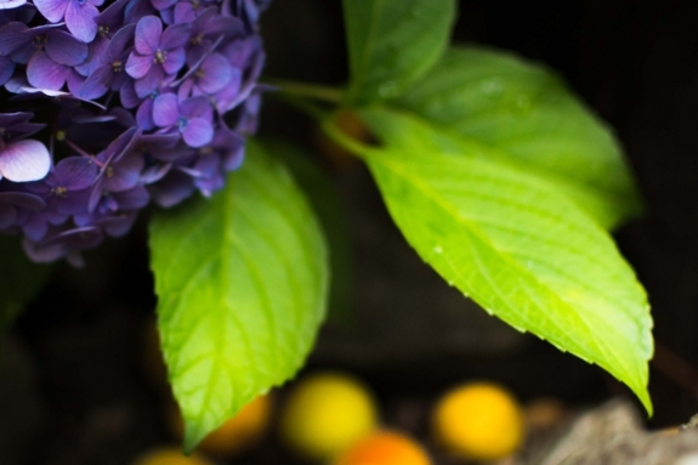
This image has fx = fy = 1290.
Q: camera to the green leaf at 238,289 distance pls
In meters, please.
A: Roughly 0.436 m.
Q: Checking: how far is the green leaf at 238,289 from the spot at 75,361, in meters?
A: Roughly 0.211 m.
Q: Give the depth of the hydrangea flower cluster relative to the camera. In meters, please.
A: Roughly 0.364 m.
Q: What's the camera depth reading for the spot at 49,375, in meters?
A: Roughly 0.629 m.
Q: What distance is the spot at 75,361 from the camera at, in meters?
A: Roughly 0.628 m.
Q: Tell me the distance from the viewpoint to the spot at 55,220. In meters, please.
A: Roughly 0.401 m.
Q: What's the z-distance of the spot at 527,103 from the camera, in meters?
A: Roughly 0.515 m.
